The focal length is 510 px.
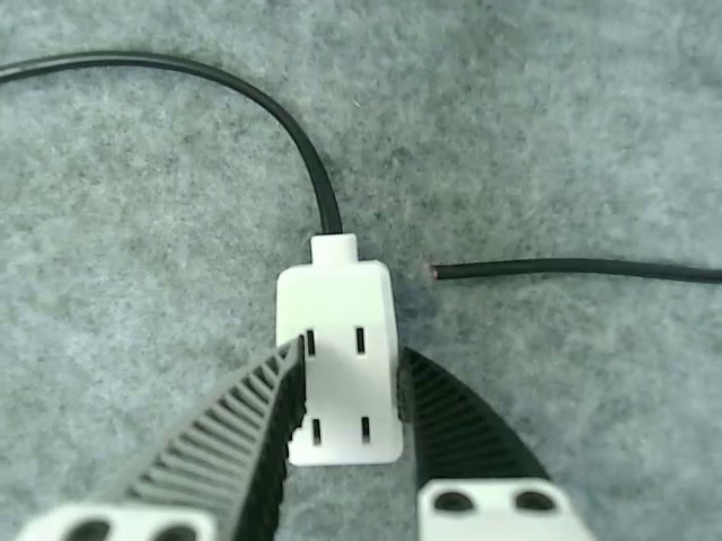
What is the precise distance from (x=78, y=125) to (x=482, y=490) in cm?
12.6

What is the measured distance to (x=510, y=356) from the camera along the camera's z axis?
0.15m

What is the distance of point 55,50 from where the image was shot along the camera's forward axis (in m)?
0.13

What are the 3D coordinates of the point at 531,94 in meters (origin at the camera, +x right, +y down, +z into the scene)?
(0.048, -0.049, 0.142)

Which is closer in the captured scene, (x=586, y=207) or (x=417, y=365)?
(x=417, y=365)

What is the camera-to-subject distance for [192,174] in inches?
5.27

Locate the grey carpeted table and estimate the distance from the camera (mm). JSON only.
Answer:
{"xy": [587, 114], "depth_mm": 144}

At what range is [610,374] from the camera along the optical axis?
0.15 m

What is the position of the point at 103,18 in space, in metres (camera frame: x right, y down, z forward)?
(-0.065, -0.064, 0.129)

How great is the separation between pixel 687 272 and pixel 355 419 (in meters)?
0.11

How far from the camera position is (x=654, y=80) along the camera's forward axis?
0.478 feet

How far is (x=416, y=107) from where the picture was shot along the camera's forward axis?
13.9 centimetres

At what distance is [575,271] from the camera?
14.6 centimetres

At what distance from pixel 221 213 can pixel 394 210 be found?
0.05m

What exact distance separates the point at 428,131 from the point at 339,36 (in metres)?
0.03

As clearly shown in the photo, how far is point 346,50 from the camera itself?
0.14m

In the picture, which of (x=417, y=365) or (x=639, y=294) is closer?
(x=417, y=365)
